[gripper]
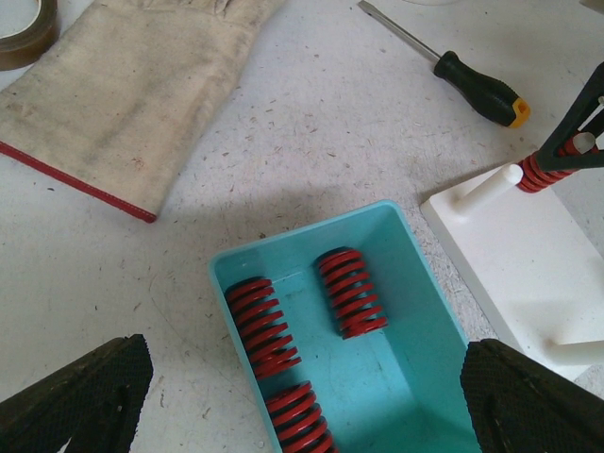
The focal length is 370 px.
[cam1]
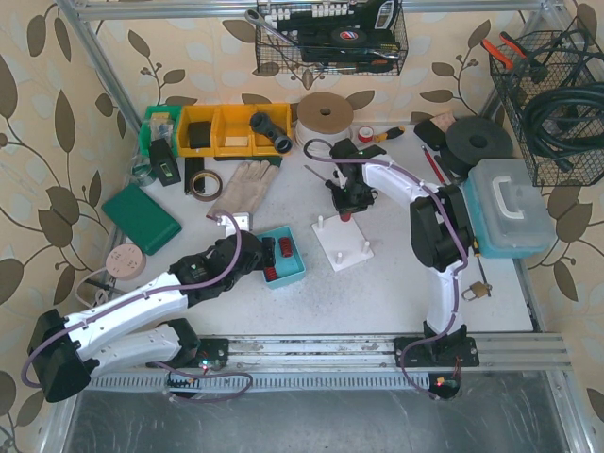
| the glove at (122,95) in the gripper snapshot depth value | 25.9 centimetres |
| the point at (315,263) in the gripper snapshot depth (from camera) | 24.8 centimetres |
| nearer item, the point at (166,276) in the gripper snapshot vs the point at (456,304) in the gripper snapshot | the point at (166,276) in the gripper snapshot |
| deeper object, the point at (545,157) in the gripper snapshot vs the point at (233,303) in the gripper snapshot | the point at (545,157) in the gripper snapshot |
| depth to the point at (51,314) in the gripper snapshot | 21.0 centimetres |
